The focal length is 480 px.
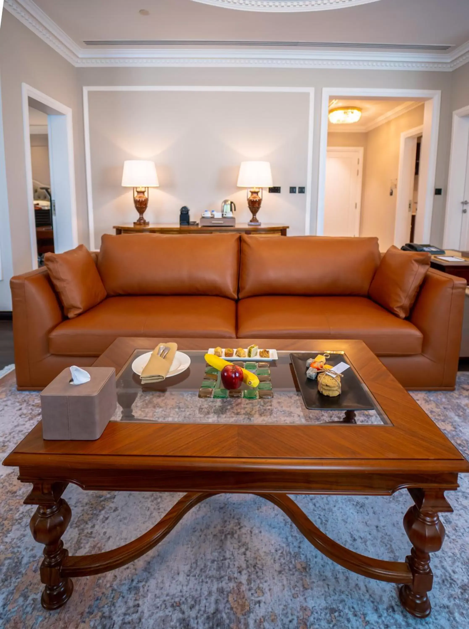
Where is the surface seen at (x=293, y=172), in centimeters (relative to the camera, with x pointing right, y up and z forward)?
(71, 170, 577)

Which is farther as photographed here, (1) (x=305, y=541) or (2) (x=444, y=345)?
(2) (x=444, y=345)

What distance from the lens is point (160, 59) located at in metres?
5.47

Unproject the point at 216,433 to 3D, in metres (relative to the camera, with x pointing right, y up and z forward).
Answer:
(-0.05, -0.32, 1.29)

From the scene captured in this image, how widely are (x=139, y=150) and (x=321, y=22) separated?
2381 mm

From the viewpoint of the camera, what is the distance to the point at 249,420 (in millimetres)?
1398

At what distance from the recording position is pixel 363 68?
559cm

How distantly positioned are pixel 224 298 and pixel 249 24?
3103 millimetres

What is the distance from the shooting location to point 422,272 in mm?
2688

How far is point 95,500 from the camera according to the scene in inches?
67.7

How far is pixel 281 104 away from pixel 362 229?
4432mm

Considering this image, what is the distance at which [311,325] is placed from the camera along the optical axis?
262cm

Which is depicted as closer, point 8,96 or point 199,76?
point 8,96

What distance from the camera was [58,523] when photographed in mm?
1221

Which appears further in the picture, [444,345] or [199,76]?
[199,76]

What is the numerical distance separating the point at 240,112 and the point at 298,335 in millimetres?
3916

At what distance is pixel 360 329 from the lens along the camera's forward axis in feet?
8.48

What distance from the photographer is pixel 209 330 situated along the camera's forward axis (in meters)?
2.58

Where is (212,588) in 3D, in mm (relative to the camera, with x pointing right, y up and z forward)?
(-60, -748, 1319)

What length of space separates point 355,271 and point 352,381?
156cm

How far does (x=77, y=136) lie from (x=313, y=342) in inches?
182

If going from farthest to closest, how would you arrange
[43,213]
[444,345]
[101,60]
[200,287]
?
[43,213], [101,60], [200,287], [444,345]

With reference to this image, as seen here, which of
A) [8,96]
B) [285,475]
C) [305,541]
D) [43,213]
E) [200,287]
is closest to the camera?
[285,475]
